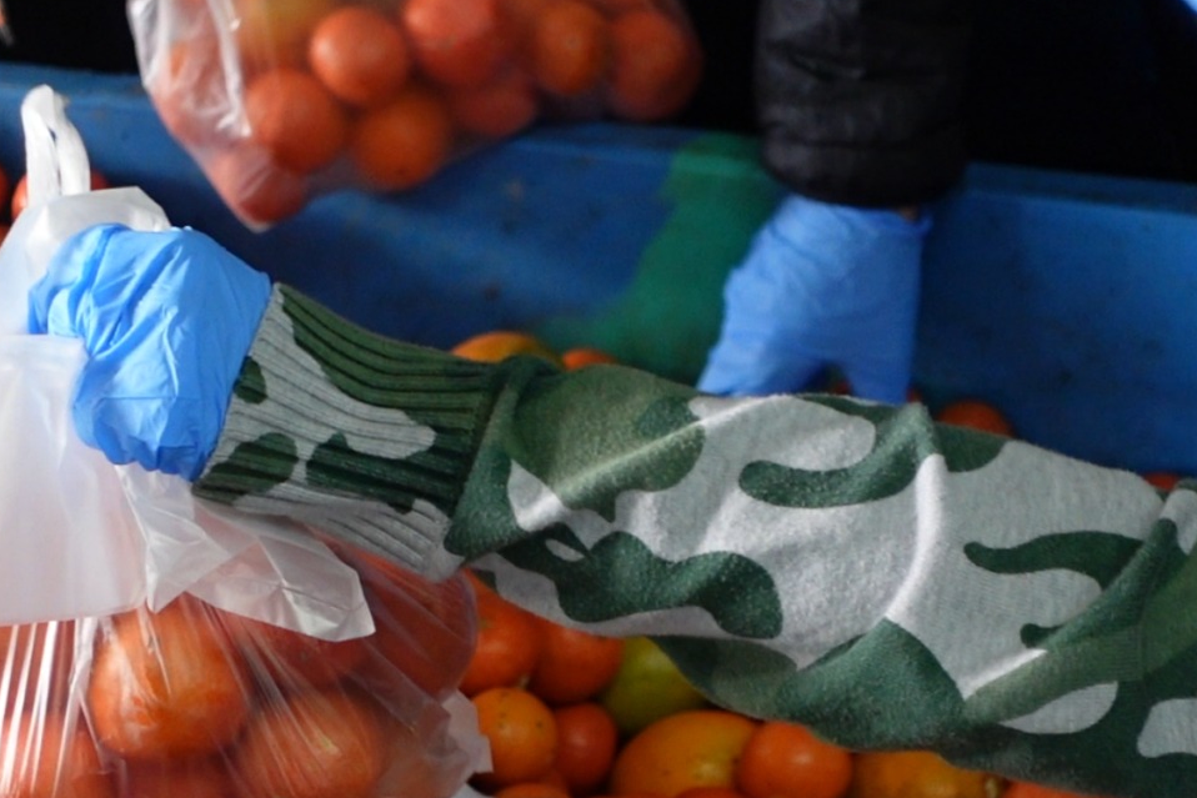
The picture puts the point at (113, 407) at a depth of 102.7 cm.
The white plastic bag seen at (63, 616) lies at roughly 104.8 cm from the camera.
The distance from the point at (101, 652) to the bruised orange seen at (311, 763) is 8.9 cm.
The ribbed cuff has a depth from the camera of 104.1 cm.
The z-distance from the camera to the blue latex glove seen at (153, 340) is 101.5 cm.
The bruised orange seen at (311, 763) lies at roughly 110.4 cm from the camera.
